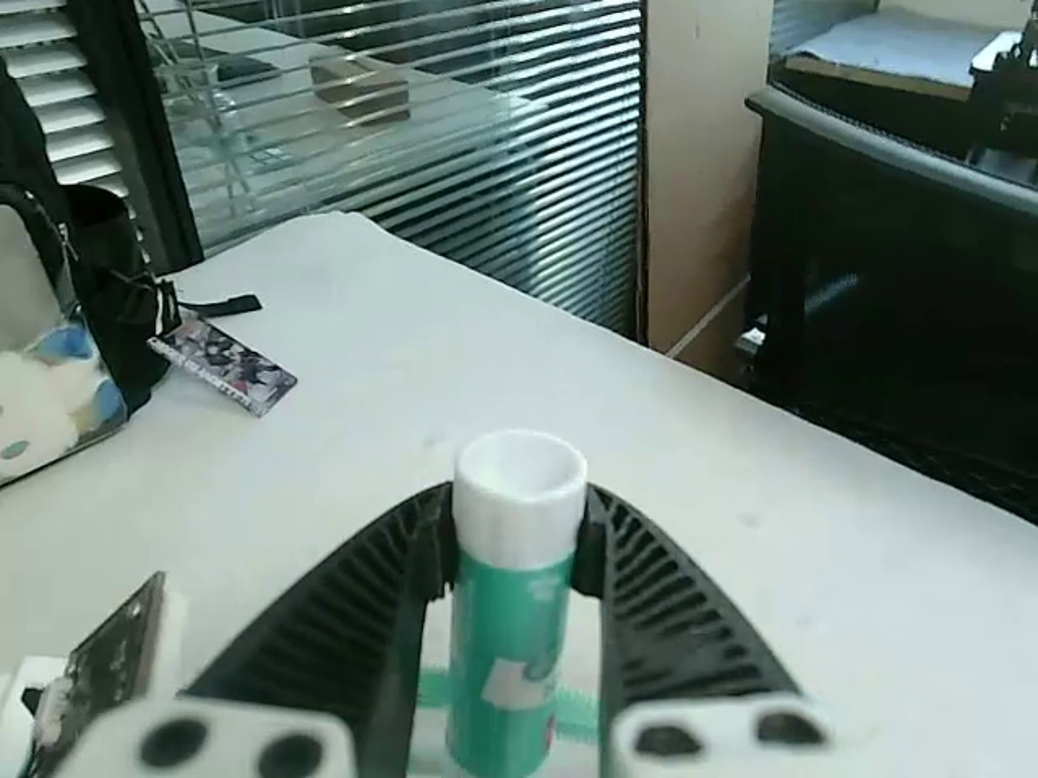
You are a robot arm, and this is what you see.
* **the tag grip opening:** 4 centimetres.
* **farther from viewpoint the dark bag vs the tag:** The tag.
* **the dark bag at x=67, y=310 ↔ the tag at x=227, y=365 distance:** 12 centimetres.
